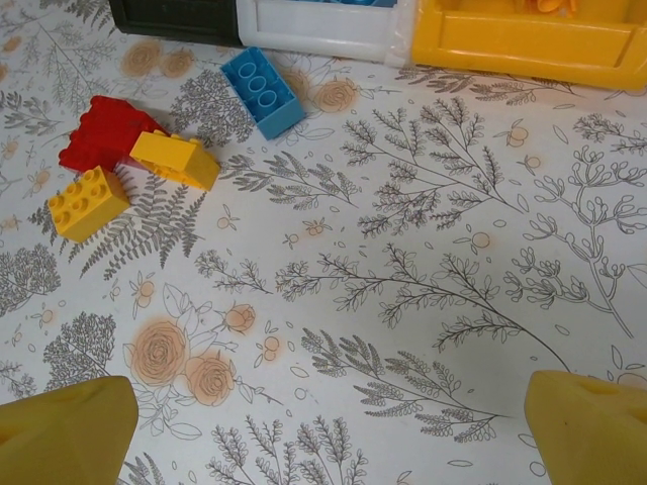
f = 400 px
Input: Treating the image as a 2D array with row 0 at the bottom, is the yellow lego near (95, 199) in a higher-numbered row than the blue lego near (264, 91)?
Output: no
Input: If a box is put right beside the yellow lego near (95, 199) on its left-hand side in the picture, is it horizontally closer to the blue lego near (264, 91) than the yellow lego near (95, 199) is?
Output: no
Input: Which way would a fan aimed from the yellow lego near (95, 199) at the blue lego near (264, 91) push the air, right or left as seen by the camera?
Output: right
